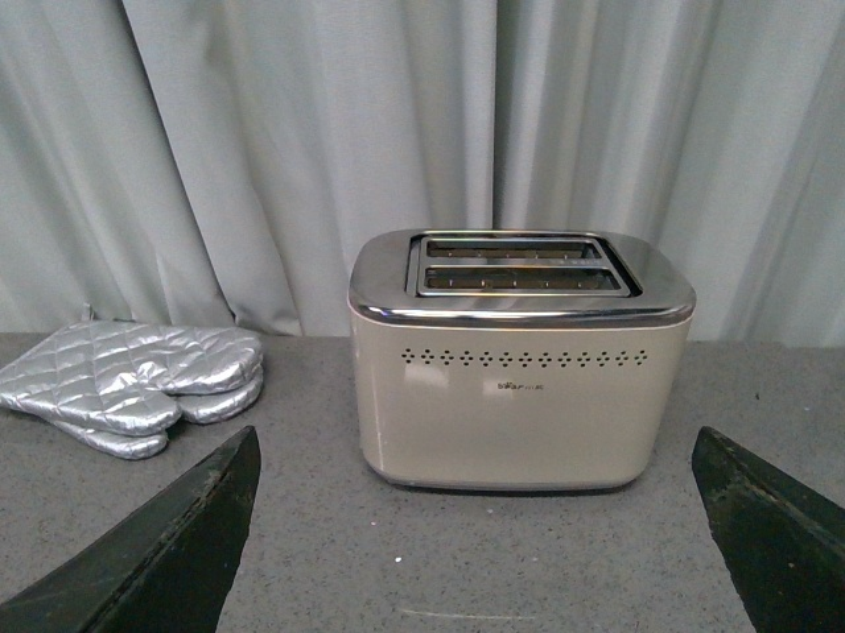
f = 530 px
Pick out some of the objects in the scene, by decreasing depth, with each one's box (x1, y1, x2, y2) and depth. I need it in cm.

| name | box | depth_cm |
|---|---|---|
| white curtain | [0, 0, 845, 346] | 53.0 |
| silver oven mitt | [0, 320, 263, 459] | 50.7 |
| cream toaster | [349, 229, 696, 491] | 35.5 |

